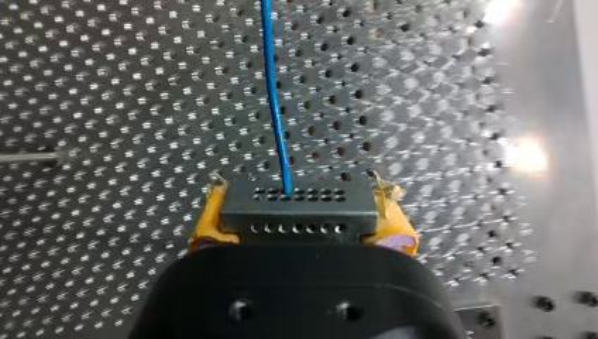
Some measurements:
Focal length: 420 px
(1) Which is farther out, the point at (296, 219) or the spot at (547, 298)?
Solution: spot at (547, 298)
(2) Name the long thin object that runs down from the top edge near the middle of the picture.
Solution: a blue cable or rod
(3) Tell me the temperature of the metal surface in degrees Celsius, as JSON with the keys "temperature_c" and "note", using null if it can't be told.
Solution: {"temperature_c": null, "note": "The temperature of the metal surface can't be told from a photo."}
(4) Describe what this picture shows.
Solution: A dark robot gripper with yellow-orange wrapped fingers is seen over a metal surface full of small holes, with a thin blue cable or rod extending from the gripper toward the top of the view.
